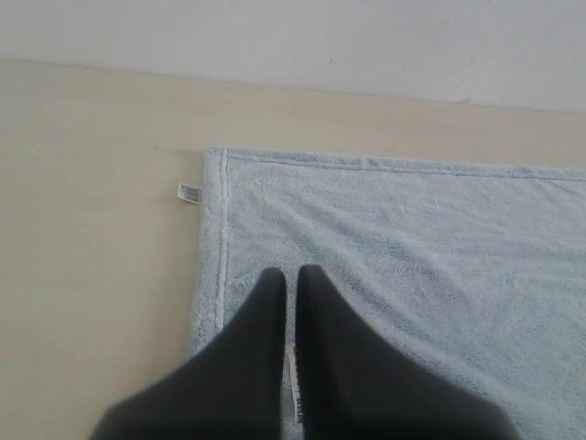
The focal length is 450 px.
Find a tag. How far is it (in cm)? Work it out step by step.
Position in the image: (189, 192)
Opposite edges: (178, 191), (201, 196)
Apparent span = √((201 − 178)² + (196 − 191)²) = 24 px
True span ≈ 2.2 cm
Distance = focal length × true span / apparent span = 450 × 2.2 / 24 = 41.3 cm
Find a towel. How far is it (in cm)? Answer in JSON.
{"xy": [459, 258], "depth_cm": 39.1}
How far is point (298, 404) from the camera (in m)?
0.265
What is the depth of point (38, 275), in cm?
32.6
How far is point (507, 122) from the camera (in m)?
0.653
